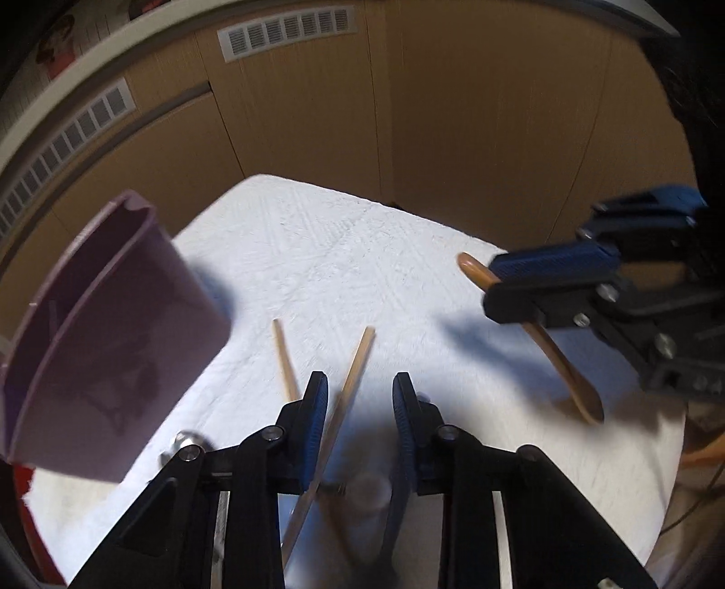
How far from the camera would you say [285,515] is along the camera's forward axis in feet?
0.382

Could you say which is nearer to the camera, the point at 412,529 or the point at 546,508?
the point at 546,508

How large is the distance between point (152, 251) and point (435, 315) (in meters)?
0.165

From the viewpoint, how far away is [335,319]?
0.179 m

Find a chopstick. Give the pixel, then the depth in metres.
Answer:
(349, 385), 0.155 metres

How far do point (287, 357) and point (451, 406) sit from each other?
10.2 cm

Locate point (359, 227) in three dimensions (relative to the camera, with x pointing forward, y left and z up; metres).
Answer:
(0.224, 0.002, 0.067)

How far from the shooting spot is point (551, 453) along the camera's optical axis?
0.388 feet

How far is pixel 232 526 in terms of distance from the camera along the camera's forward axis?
0.141 feet

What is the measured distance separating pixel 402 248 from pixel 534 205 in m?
0.480

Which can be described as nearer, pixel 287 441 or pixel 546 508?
pixel 546 508

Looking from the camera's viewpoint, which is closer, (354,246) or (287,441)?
(287,441)

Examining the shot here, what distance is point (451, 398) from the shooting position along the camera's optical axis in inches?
5.75

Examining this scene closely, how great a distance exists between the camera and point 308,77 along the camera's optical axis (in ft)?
1.433

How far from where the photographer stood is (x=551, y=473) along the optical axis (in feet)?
0.180

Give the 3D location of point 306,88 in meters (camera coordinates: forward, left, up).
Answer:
(0.455, 0.118, 0.474)

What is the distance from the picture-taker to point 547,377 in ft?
0.472
